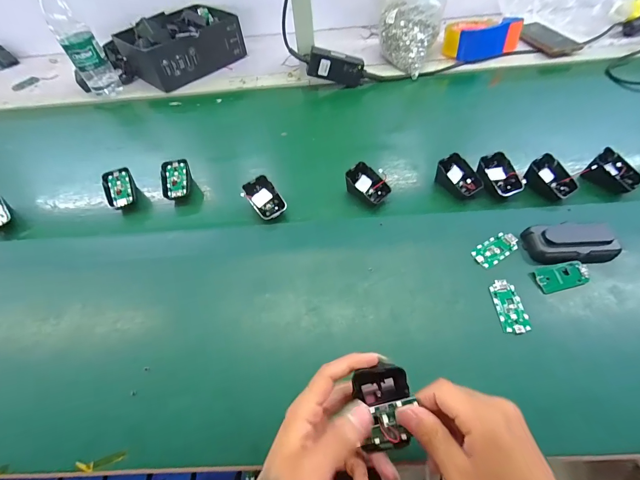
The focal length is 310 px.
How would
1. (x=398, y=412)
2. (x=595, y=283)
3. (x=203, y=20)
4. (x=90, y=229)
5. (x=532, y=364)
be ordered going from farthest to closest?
1. (x=203, y=20)
2. (x=90, y=229)
3. (x=595, y=283)
4. (x=532, y=364)
5. (x=398, y=412)

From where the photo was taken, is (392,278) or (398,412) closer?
(398,412)

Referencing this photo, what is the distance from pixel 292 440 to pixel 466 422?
0.410ft

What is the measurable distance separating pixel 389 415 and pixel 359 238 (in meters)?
0.241

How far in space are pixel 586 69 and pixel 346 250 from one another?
0.718 metres

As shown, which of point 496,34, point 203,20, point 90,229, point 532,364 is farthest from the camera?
point 203,20

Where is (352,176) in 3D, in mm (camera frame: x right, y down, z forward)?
(50, -97, 484)

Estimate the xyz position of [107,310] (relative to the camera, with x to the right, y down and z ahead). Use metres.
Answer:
(-0.277, 0.092, 0.410)

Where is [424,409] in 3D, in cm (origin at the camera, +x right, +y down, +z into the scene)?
(8.1, 13.1, 24.3)

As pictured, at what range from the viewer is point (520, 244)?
1.382ft

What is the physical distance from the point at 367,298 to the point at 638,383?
29.3 cm

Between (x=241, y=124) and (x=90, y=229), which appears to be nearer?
(x=90, y=229)

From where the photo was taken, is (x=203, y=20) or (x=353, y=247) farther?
(x=203, y=20)

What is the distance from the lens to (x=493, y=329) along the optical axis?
37.1 centimetres

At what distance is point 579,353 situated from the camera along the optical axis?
13.76 inches

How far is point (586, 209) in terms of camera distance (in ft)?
1.466

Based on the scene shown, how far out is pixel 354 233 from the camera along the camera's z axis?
45.2 cm

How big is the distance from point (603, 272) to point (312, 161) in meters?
0.625

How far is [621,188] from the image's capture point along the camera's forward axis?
0.460 meters

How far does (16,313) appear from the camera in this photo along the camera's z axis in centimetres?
42.1

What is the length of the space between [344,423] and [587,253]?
37.7 centimetres

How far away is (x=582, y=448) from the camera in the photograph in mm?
305

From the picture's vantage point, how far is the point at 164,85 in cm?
70.5
